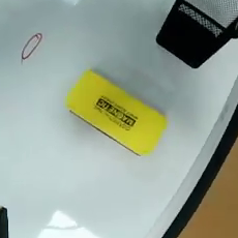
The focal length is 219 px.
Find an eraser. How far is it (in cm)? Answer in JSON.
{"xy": [115, 114], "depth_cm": 23.2}
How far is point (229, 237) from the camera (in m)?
1.030
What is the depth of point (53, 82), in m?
0.255
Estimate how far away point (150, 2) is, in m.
0.297
